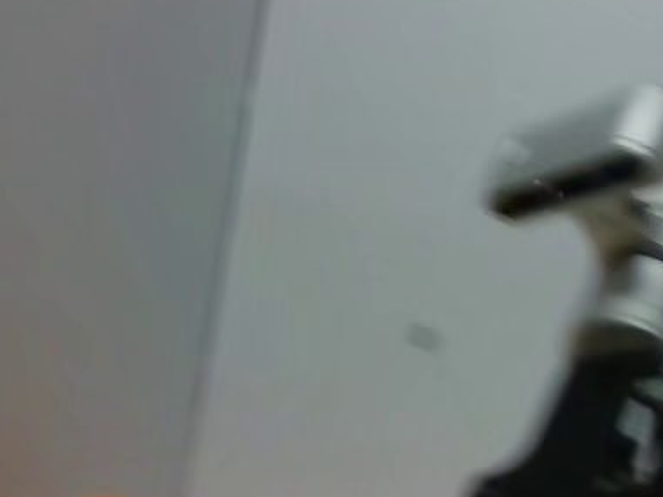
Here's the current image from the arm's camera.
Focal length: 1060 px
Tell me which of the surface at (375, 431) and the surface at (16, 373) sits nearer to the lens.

the surface at (16, 373)

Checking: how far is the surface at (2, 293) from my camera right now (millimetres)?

703 millimeters

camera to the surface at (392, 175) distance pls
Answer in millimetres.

950 millimeters

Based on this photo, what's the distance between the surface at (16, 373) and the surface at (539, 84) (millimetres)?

496 millimeters

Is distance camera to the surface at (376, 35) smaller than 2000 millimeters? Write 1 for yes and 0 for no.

1

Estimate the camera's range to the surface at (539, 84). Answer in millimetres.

926 millimeters

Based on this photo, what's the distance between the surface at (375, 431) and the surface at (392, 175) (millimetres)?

228 millimeters

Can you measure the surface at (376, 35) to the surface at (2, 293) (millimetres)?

428 millimeters

